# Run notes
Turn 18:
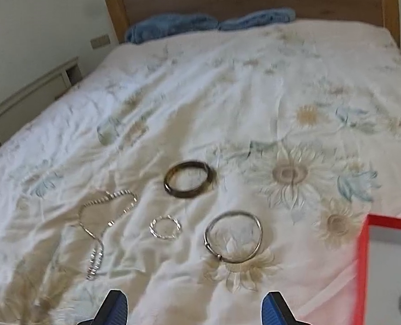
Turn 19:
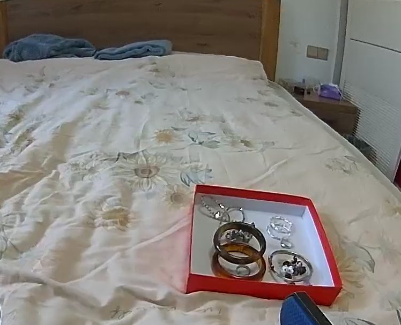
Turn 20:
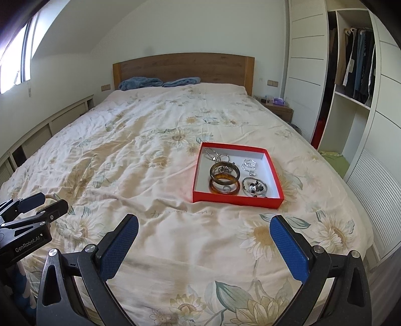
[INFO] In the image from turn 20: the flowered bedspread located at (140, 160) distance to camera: 46.9 cm
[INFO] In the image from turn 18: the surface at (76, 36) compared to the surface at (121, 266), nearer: the surface at (121, 266)
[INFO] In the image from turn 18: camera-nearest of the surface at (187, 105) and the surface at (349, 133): the surface at (349, 133)
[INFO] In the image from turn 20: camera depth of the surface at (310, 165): 43.1 cm
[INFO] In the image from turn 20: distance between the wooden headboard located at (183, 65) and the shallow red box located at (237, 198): 188.6 cm
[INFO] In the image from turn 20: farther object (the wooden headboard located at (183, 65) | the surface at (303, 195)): the wooden headboard located at (183, 65)
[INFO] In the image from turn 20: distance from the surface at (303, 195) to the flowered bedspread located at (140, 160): 48.8 cm
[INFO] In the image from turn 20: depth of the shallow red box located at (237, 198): 31.5 cm
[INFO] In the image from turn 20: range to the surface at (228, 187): 37.6 cm
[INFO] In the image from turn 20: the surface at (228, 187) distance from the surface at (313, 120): 153.8 cm
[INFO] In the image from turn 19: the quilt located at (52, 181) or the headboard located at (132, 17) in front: the quilt
